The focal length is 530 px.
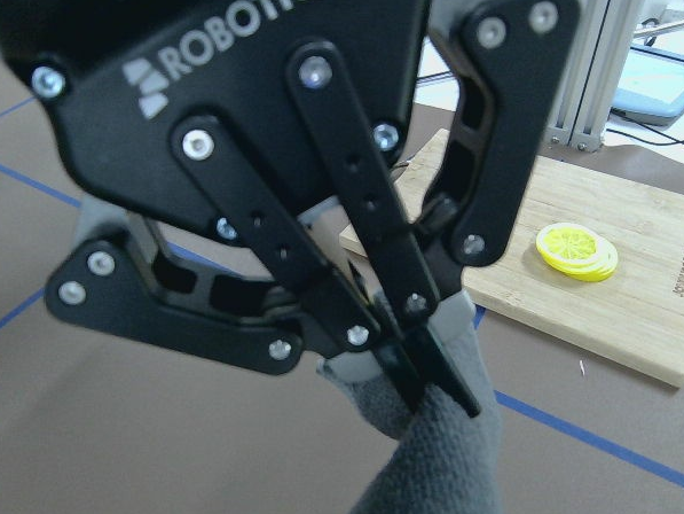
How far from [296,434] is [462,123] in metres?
0.338

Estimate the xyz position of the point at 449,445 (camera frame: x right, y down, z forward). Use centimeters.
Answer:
(2.7, 4.7, 13.3)

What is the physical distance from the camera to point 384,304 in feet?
0.437

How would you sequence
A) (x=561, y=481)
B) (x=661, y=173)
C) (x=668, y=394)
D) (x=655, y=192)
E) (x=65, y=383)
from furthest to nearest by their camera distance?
(x=661, y=173)
(x=655, y=192)
(x=65, y=383)
(x=668, y=394)
(x=561, y=481)

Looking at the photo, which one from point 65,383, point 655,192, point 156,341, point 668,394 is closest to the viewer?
point 156,341

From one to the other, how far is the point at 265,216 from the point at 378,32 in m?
0.042

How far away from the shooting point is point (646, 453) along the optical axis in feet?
1.265

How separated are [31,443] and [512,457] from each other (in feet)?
1.233

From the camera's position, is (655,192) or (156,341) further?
(655,192)

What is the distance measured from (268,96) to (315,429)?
0.355 meters

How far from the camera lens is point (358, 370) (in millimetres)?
140

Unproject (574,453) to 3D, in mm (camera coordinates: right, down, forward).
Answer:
(170, 144, 388)

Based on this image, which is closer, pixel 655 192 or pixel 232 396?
pixel 232 396

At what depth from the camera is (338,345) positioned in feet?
0.436

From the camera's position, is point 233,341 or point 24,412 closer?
point 233,341

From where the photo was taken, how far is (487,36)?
10.3cm

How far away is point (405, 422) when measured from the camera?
0.149 m

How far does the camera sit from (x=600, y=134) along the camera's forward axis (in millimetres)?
639

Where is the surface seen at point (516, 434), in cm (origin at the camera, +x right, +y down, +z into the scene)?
(13.1, 13.4, 40.2)

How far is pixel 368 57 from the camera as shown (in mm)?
100

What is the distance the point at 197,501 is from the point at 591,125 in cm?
58.0

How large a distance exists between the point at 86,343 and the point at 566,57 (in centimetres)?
49.0

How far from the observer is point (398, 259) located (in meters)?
0.121
